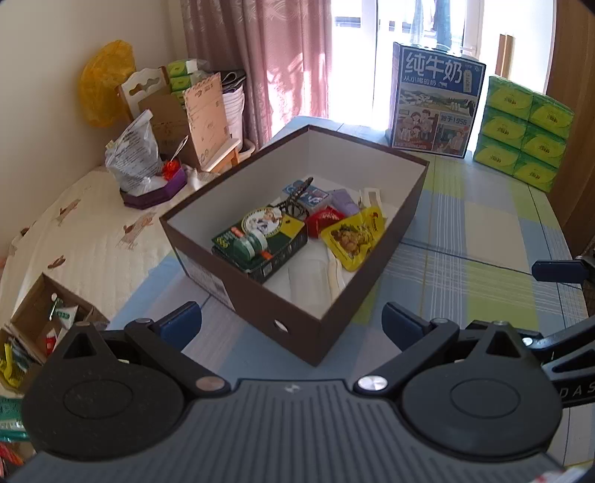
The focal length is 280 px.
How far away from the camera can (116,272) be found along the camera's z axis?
779 millimetres

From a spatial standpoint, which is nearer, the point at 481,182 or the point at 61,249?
the point at 481,182

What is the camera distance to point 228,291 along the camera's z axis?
0.314m

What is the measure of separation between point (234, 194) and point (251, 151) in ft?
4.691

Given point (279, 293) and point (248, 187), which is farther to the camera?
point (248, 187)

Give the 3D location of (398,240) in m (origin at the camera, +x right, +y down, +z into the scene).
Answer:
(0.163, 0.006, 0.408)

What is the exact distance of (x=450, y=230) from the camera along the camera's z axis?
0.456 meters

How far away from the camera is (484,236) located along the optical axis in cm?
43.9

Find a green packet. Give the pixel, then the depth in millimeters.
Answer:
[260,238], 359 millimeters

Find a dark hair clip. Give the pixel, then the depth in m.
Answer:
(304, 185), 0.470 m

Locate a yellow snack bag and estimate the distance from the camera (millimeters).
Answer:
[353, 234], 429 millimeters

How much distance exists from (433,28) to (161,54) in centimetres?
191.1

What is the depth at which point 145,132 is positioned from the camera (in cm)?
100.7

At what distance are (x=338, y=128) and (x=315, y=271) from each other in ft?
1.694

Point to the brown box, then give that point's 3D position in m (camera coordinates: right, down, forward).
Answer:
(298, 327), at (0.005, 0.086, 0.254)

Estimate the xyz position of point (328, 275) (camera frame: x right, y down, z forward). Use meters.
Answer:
(0.053, 0.055, 0.397)

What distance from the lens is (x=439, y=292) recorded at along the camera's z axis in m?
0.368

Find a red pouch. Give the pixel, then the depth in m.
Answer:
(322,219), 0.446 m

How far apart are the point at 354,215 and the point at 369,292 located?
13.2 cm

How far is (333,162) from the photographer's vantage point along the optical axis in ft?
1.738

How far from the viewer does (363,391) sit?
0.057 metres

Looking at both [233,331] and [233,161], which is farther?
[233,161]

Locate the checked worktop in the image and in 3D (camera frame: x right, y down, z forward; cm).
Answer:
(483, 238), at (36.3, 0.3, 43.6)
